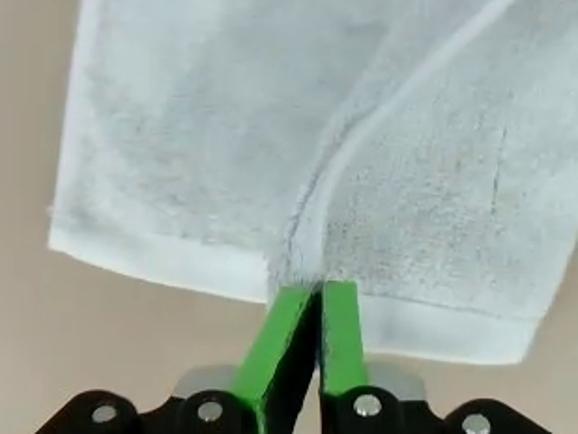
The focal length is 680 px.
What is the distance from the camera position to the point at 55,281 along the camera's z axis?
0.858 feet

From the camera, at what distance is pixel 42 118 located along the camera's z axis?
24.1 centimetres

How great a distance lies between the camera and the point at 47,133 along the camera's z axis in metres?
0.243

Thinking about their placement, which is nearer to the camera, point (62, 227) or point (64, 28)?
point (64, 28)

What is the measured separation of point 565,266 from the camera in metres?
0.259

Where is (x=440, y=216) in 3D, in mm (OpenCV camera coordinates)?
(55, 0, 242)

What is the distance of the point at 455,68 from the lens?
227 millimetres

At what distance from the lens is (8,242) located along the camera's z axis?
256 mm

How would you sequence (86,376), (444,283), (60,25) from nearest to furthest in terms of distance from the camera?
(60,25) → (444,283) → (86,376)

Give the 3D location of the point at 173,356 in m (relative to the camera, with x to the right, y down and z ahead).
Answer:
(-0.047, 0.058, 0.273)

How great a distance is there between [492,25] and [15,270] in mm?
206

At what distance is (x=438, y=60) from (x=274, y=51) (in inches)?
2.28

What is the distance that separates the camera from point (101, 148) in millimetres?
245

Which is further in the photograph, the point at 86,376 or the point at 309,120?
the point at 86,376

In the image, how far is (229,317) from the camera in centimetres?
26.7

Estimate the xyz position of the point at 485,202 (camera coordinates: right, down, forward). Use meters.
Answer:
(0.072, -0.004, 0.242)

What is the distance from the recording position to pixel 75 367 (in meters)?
0.275

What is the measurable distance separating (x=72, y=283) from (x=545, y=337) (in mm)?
196

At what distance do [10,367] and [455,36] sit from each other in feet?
0.739

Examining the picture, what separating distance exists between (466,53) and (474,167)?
41 millimetres

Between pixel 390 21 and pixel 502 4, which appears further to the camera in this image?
pixel 390 21

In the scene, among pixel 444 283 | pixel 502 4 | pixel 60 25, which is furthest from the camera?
pixel 444 283

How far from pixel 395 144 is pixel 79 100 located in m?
0.116
